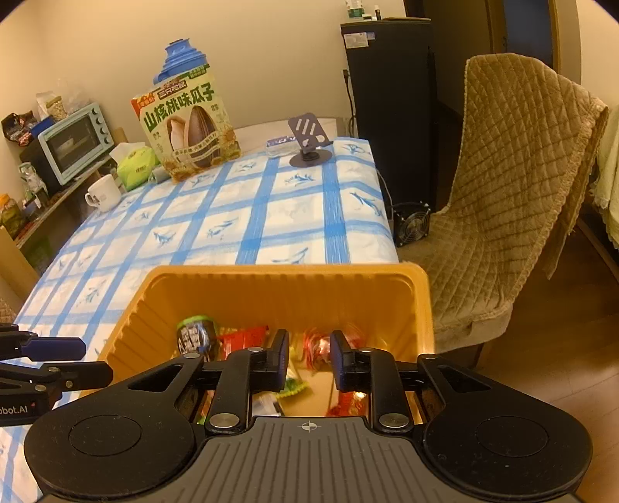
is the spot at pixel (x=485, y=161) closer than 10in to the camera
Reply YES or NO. NO
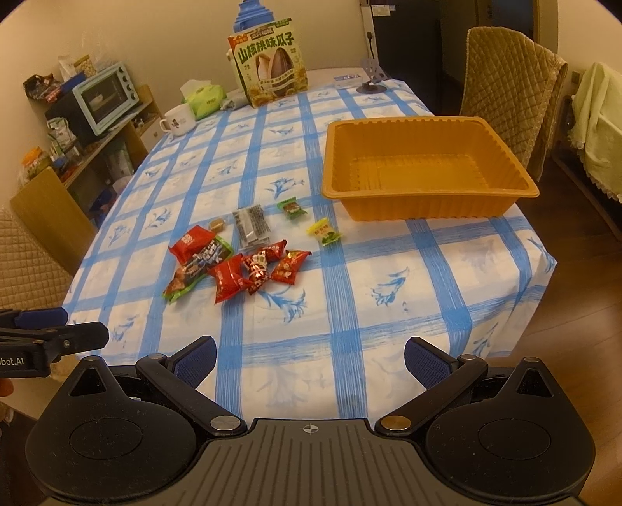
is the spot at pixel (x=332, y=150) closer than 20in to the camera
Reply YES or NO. YES
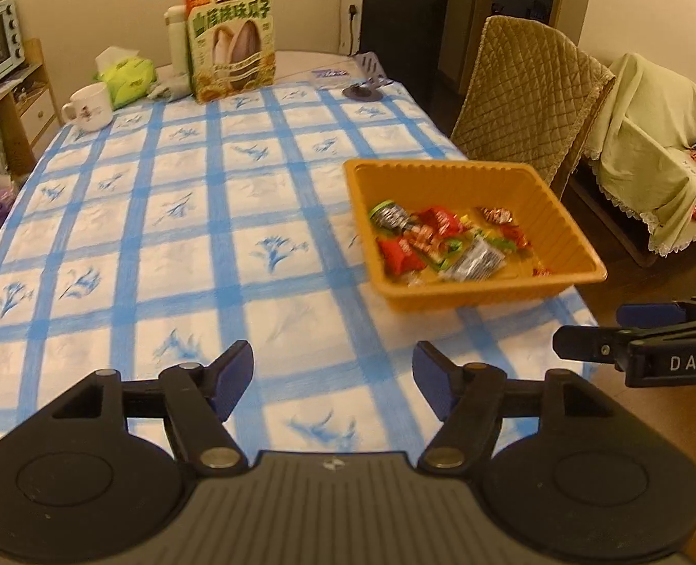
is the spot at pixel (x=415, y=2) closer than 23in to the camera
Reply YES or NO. NO
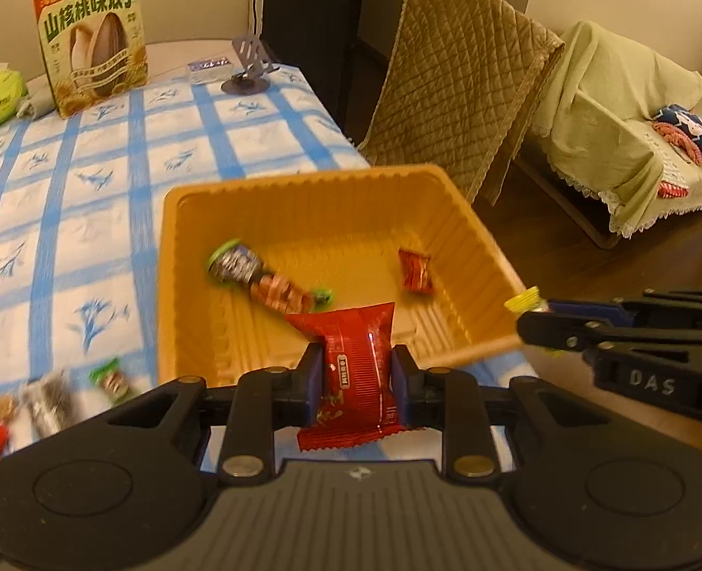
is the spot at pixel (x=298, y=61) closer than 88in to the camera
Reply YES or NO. YES
